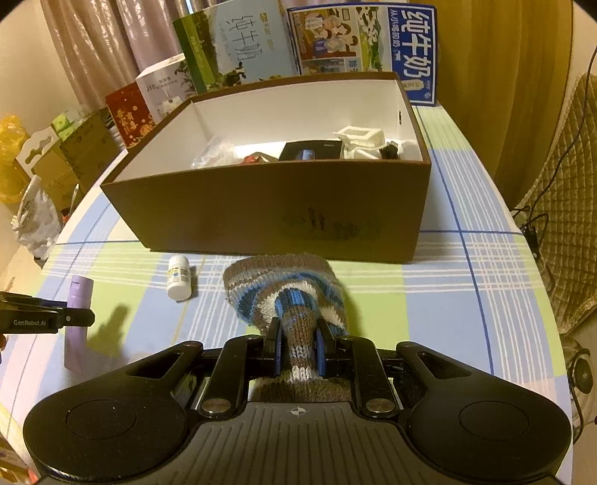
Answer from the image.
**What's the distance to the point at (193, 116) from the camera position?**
16.5 inches

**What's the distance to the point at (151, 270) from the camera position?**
12.9 inches

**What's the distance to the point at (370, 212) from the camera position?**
8.8 inches

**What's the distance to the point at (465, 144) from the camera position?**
14.9 inches

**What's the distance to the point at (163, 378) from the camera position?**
2.5 inches

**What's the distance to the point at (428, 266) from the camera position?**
10.3 inches

